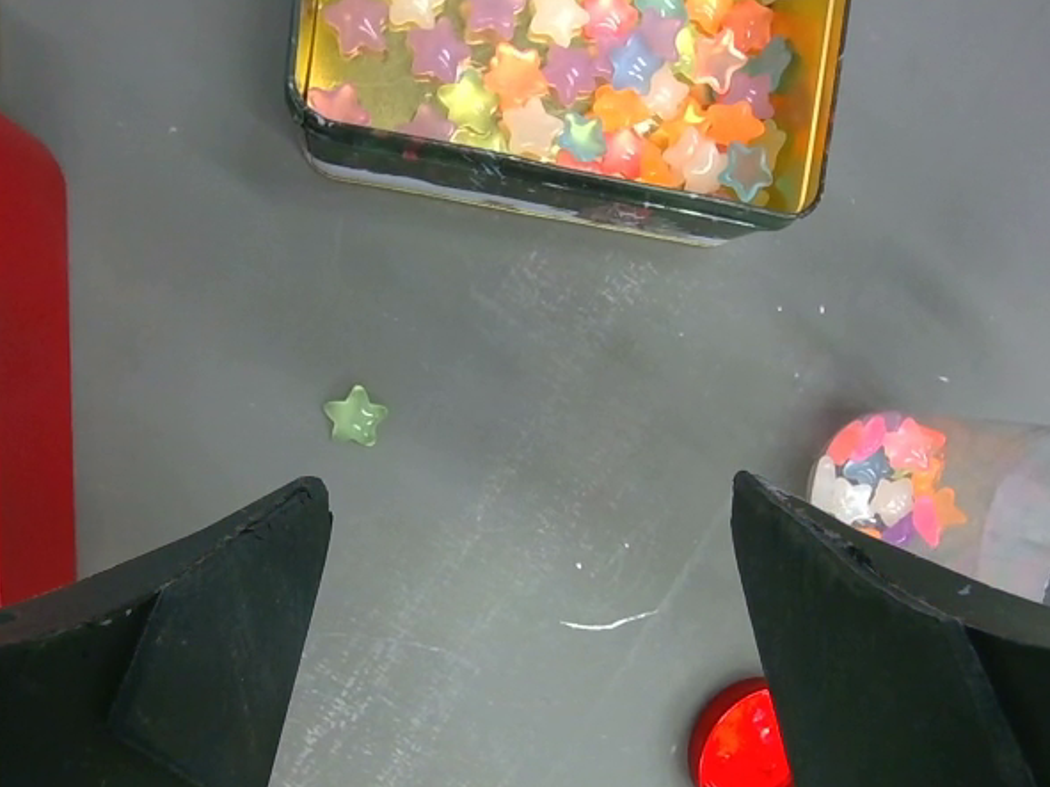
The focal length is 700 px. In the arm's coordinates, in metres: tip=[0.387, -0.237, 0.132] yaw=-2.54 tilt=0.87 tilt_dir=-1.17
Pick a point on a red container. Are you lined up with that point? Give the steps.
Red container: at (6, 206)
Spot straight below the gripper: (461, 449)
Offset right in the image ≈ -0.128 m
Offset up in the image ≈ 0.073 m
Image right, in the arm's axes = (cos(yaw), sin(yaw)) = (cos(-2.54), sin(-2.54)) = (-0.824, -0.566)
Image up, in the arm's axes = (-sin(yaw), cos(yaw)) = (0.566, -0.824)
Move = offset right * image right + offset up * image up = -0.128 * (-0.824, -0.566) + 0.073 * (0.566, -0.824) = (0.147, 0.012) m
Target = tip + move = (0.387, -0.237) + (0.147, 0.012) = (0.534, -0.225) m
Distance to move = sqrt(0.147^2 + 0.012^2) = 0.147 m
Lined up (within 0.02 m)? 0.147 >= 0.02, so no
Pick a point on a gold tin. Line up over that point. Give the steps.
Gold tin: at (368, 153)
Spot straight below the gripper: (461, 449)
Offset right in the image ≈ -0.033 m
Offset up in the image ≈ 0.095 m
Image right, in the arm's axes = (cos(yaw), sin(yaw)) = (cos(-2.54), sin(-2.54)) = (-0.824, -0.566)
Image up, in the arm's axes = (-sin(yaw), cos(yaw)) = (0.566, -0.824)
Move = offset right * image right + offset up * image up = -0.033 * (-0.824, -0.566) + 0.095 * (0.566, -0.824) = (0.081, -0.060) m
Target = tip + move = (0.387, -0.237) + (0.081, -0.060) = (0.468, -0.297) m
Distance to move = sqrt(0.081^2 + (-0.060)^2) = 0.101 m
Already lined up (within 0.02 m)? 0.101 >= 0.02, so no
